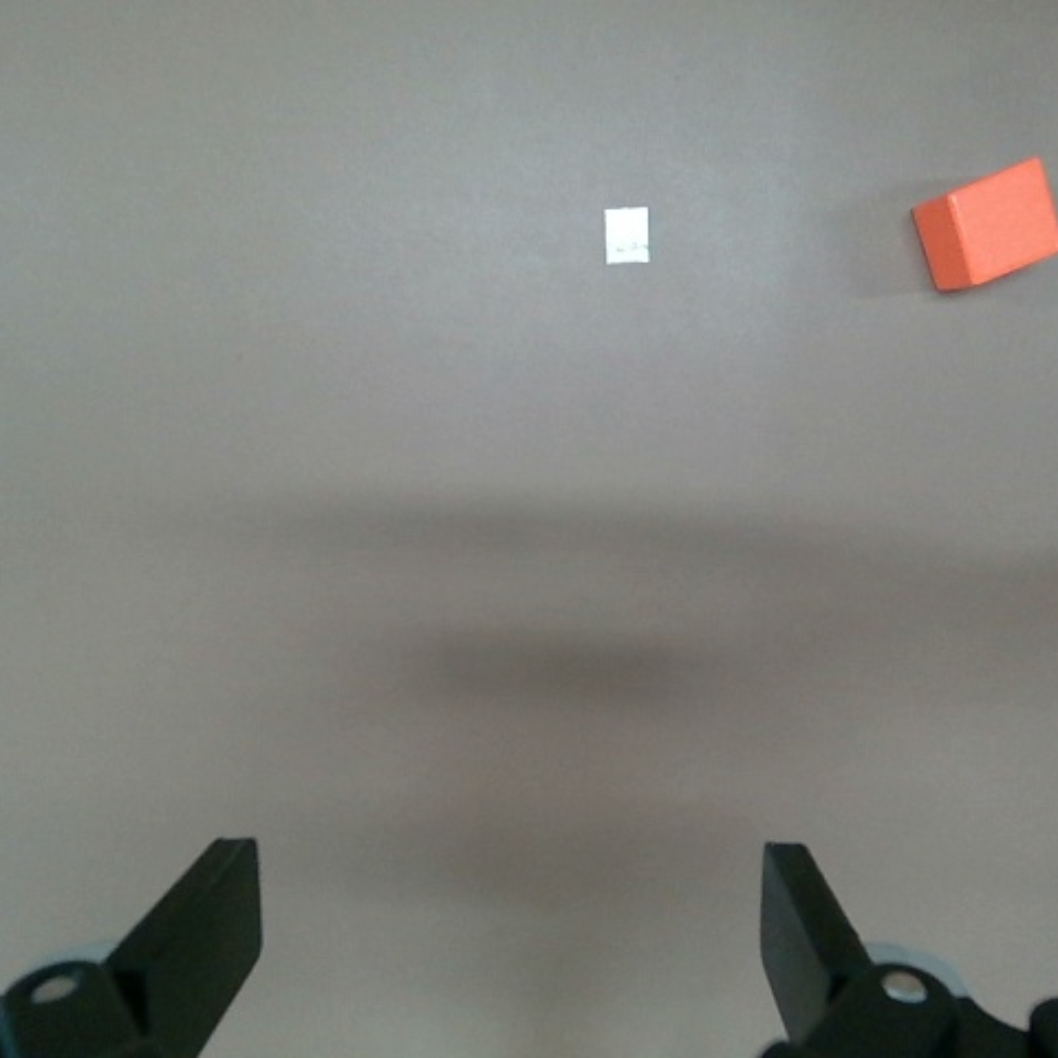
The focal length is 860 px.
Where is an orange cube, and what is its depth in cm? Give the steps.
Position in the image: (992, 225)
Endpoints: (972, 183), (1007, 271)
Apparent span = sqrt((1007 - 972)^2 + (271 - 183)^2) = 95 px
Real span: about 4.8 cm
Depth = focal length * real span / apparent span = 860 * 4.8 / 95 = 43.5 cm
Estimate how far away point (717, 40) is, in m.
0.461
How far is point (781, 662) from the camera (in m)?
0.538
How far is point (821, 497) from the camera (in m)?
0.515
